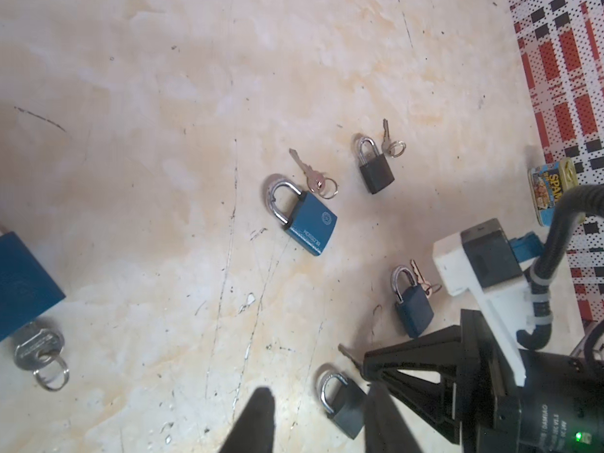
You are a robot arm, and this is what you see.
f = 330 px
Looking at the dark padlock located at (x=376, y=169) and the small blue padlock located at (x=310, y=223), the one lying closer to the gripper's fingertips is the small blue padlock.
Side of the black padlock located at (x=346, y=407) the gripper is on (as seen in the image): left
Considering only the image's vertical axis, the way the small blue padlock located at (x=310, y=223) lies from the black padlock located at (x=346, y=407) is up.
